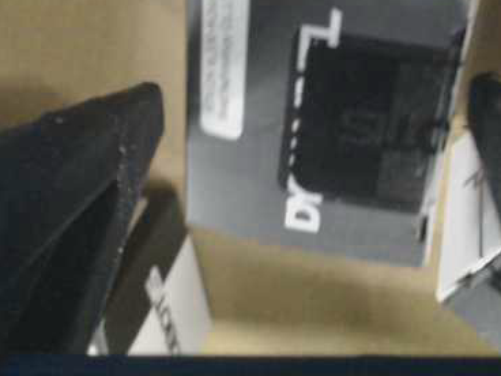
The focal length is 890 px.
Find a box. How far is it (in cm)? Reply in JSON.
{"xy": [321, 74], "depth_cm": 14.9}
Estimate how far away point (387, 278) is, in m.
0.237
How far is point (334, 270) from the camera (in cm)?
23.9
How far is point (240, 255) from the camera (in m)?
0.243
